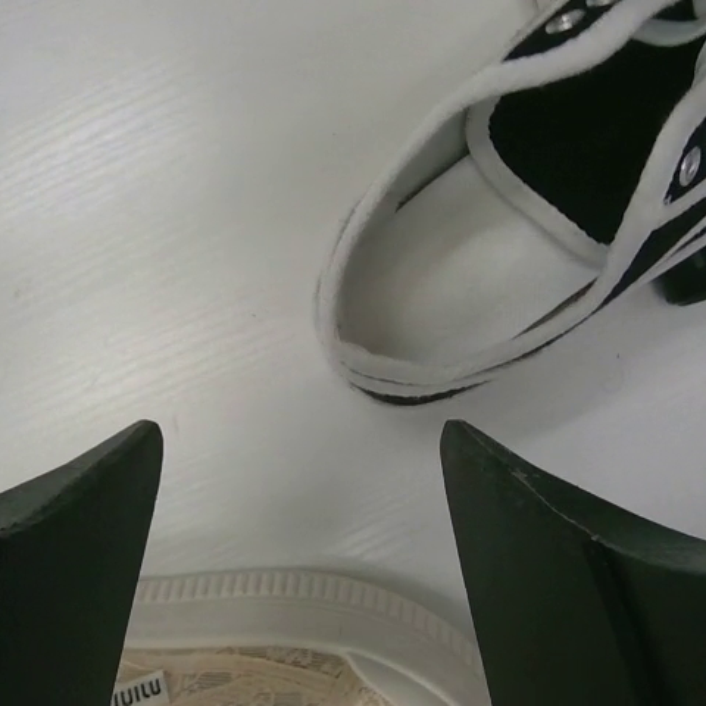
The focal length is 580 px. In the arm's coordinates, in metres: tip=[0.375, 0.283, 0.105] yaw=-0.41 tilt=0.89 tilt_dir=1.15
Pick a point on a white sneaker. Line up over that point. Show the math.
White sneaker: at (309, 639)
Going straight down, the gripper lands at: (298, 411)
Error right in the image: about 0.004 m
Error up in the image: about -0.075 m
Image right, in the arm's axes = (cos(yaw), sin(yaw)) = (cos(-0.41), sin(-0.41)) = (0.917, -0.399)
Image up, in the arm's axes = (-sin(yaw), cos(yaw)) = (0.399, 0.917)
Move = error right * image right + error up * image up = 0.004 * (0.917, -0.399) + (-0.075) * (0.399, 0.917) = (-0.026, -0.070) m
Goal = tip + move = (0.375, 0.283) + (-0.026, -0.070) = (0.349, 0.213) m
Distance to move = sqrt((-0.026)^2 + (-0.070)^2) = 0.075 m
Lined up before the move (within 0.02 m)? 0.075 >= 0.02, so no
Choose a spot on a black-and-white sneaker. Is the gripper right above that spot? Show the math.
Black-and-white sneaker: at (600, 153)
Going straight down, the gripper lands at: (298, 411)
Error right in the image: about 0.092 m
Error up in the image: about 0.086 m
Image right, in the arm's axes = (cos(yaw), sin(yaw)) = (cos(-0.41), sin(-0.41)) = (0.917, -0.399)
Image up, in the arm's axes = (-sin(yaw), cos(yaw)) = (0.399, 0.917)
Move = error right * image right + error up * image up = 0.092 * (0.917, -0.399) + 0.086 * (0.399, 0.917) = (0.119, 0.042) m
Goal = tip + move = (0.375, 0.283) + (0.119, 0.042) = (0.494, 0.325) m
Distance to move = sqrt(0.119^2 + 0.042^2) = 0.126 m
Lined up (within 0.02 m)? 0.126 >= 0.02, so no
